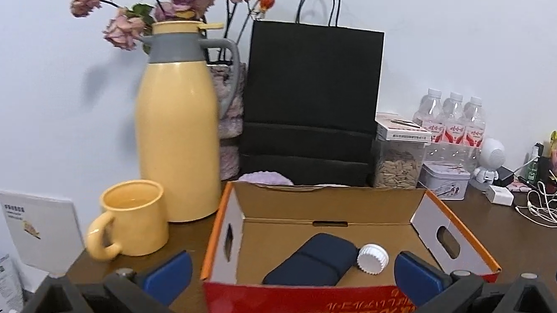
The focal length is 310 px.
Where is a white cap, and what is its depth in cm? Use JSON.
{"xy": [372, 258], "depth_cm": 37.5}
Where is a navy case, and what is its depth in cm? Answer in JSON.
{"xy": [313, 265], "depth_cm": 36.2}
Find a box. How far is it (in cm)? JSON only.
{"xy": [352, 301], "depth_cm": 27.9}
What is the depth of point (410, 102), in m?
0.680
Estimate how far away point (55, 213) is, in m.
0.778
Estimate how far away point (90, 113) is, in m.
0.673
